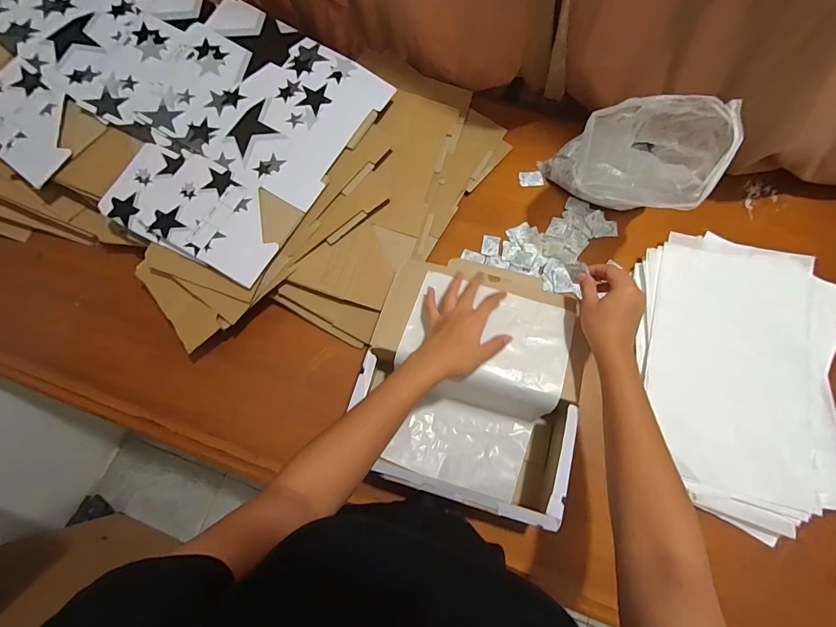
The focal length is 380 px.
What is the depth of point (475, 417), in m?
0.489
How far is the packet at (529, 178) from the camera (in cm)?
68.8
